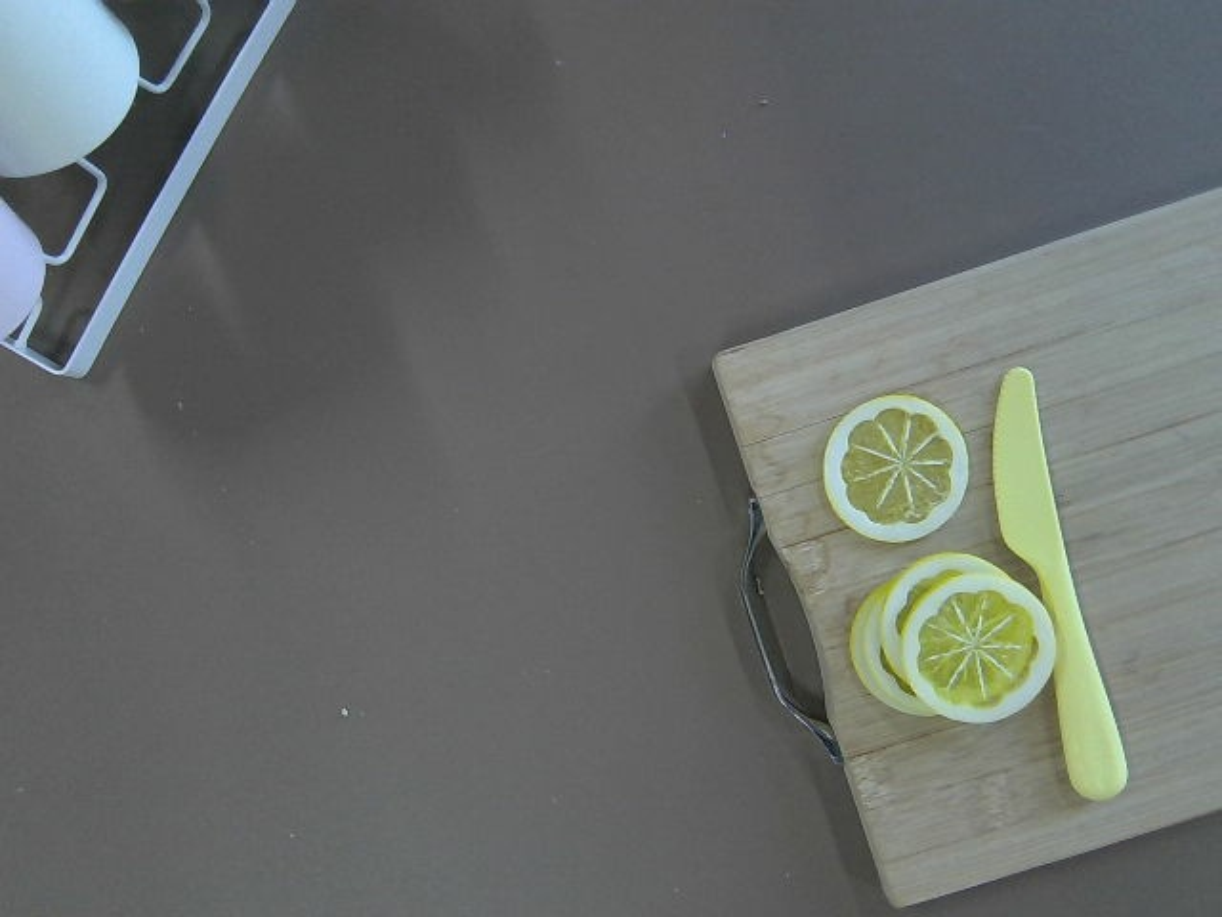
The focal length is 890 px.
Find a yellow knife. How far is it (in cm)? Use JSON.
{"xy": [1049, 575], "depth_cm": 35.0}
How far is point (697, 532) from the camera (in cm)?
37.7
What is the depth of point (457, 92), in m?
0.388
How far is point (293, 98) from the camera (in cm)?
39.2
